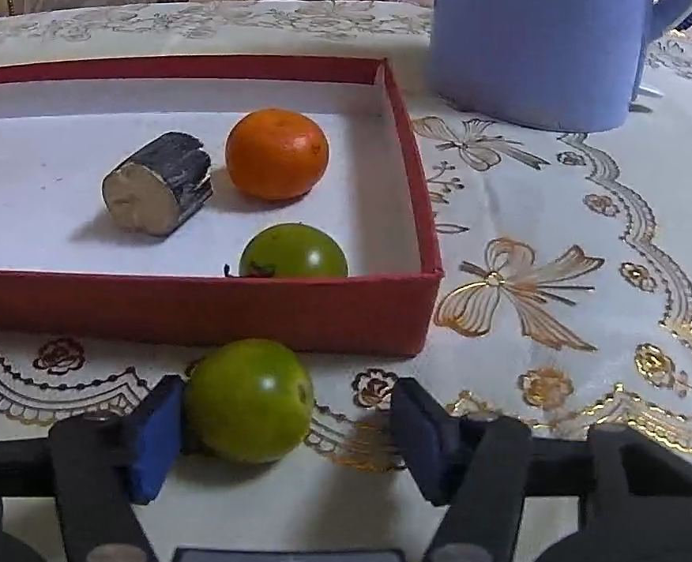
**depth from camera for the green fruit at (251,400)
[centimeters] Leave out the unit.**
14.5

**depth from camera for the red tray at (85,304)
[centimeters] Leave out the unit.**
17.1

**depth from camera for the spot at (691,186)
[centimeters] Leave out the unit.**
29.7

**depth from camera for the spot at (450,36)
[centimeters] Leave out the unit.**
35.6

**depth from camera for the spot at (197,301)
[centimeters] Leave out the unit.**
17.0

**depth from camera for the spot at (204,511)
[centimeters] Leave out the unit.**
14.4

